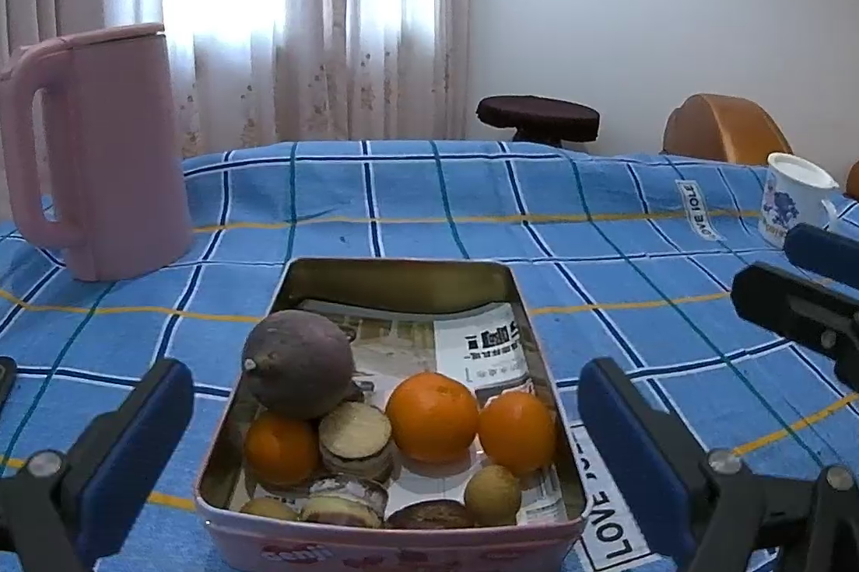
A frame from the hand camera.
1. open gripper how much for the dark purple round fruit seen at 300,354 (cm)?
4.9 centimetres
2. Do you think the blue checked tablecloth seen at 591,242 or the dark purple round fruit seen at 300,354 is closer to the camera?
the dark purple round fruit
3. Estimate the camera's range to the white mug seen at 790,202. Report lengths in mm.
402 millimetres
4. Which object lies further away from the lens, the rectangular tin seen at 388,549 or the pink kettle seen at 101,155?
the pink kettle
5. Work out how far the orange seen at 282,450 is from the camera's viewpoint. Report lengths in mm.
187 millimetres
